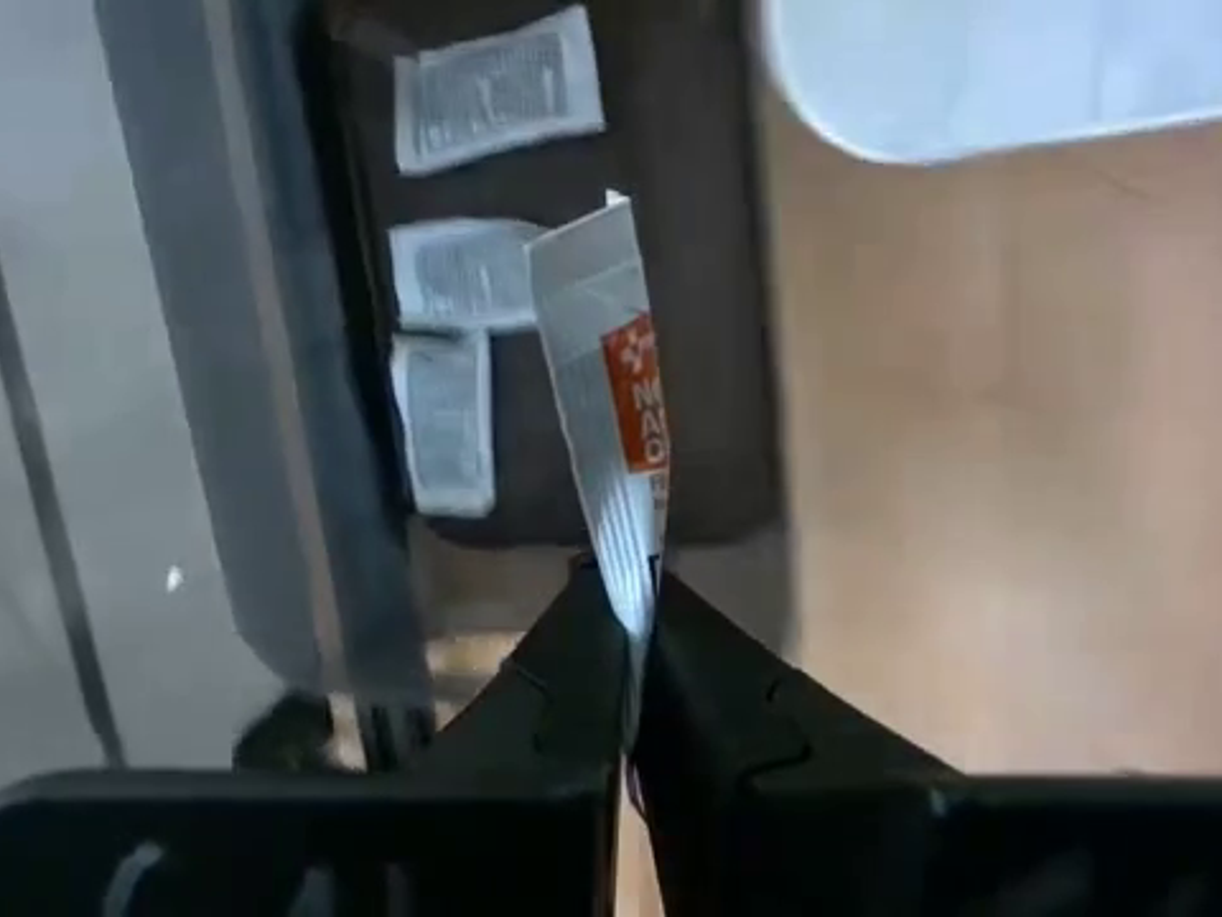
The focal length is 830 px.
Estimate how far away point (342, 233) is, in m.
0.246
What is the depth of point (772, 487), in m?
0.235
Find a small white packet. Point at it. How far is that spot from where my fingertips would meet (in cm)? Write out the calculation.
Where the fingertips would meet: pixel (639, 610), depth ≈ 11.0 cm
Small white packet: pixel (497, 92), depth ≈ 22.4 cm
Forward = object depth - fingertip depth = 22.4 - 11.0 = 11.4 cm
Right of the fingertips ≈ -2.8 cm
Down from the fingertips ≈ -12.1 cm
Straight-line distance = sqrt(forward^2 + right^2 + down^2) = sqrt(11.4^2 + (-2.8)^2 + (-12.1)^2) = 16.9 cm
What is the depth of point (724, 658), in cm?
7.6
